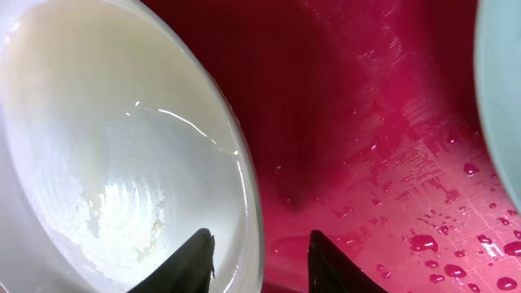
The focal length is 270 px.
Q1. Give me the side offset to the white plate at (127, 154), measured from the fingertips. Tell me briefly.
A1. That's 5.8 centimetres left.

Q2. how far forward must the claw go to be level with the white plate at (127, 154)
Tell me briefly.
A2. 3.3 centimetres in the pointing direction.

